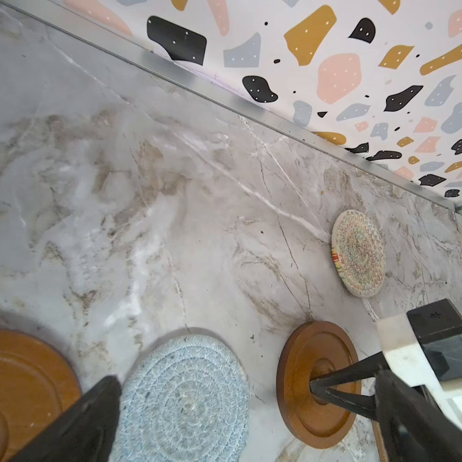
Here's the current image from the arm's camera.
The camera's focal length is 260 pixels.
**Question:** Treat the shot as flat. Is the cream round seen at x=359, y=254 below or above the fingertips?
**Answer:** above

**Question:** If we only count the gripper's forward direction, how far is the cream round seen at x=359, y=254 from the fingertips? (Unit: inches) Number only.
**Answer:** 9.1

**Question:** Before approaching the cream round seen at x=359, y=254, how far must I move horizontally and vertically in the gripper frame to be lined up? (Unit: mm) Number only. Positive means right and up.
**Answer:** +150, -75

